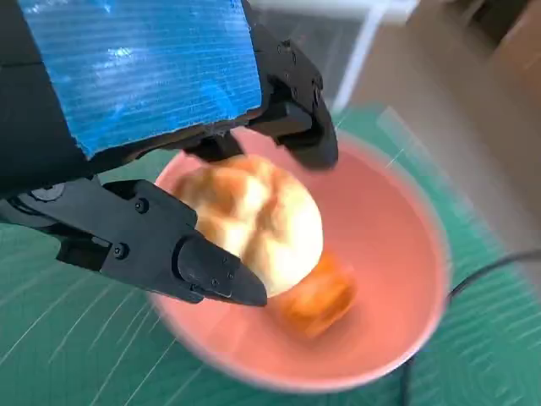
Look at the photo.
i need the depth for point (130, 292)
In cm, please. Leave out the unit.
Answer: 27.1
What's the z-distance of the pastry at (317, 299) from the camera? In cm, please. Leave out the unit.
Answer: 22.2
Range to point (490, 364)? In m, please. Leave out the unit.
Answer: 0.278
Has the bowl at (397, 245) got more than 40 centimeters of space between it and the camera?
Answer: No
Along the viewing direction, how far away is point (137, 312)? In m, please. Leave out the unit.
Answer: 0.261
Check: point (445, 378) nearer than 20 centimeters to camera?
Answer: No
